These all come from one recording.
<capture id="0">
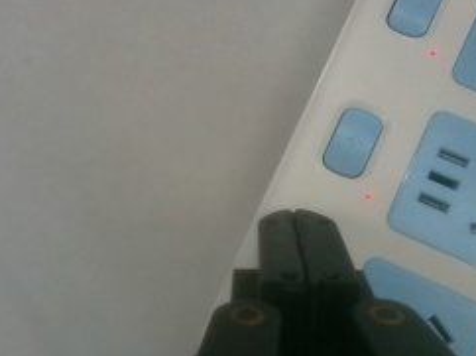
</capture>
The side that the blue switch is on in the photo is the right.
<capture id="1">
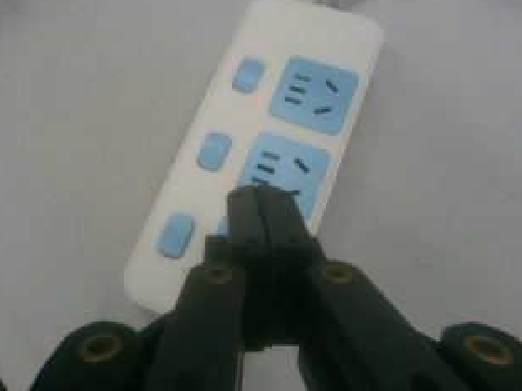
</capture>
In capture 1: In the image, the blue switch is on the left.
